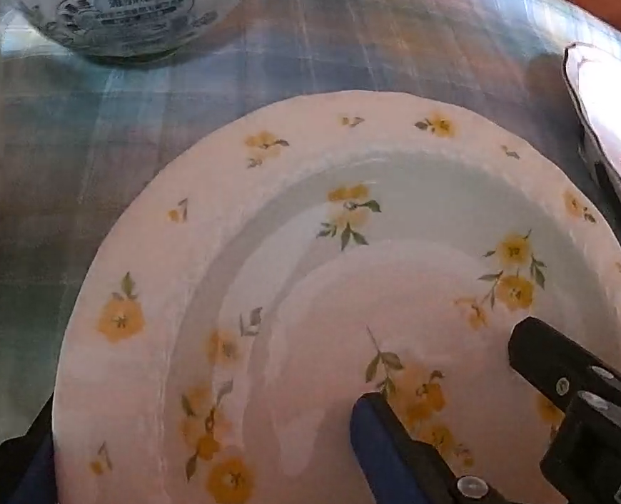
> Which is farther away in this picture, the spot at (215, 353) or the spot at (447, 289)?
The spot at (447, 289)
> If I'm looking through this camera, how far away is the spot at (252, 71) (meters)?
0.191 m
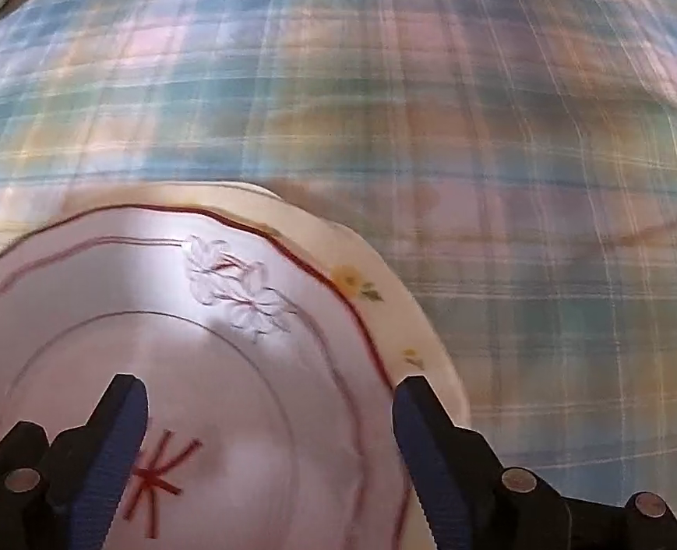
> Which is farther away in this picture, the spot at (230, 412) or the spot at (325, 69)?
The spot at (325, 69)
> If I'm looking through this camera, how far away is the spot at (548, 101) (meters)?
0.245 m
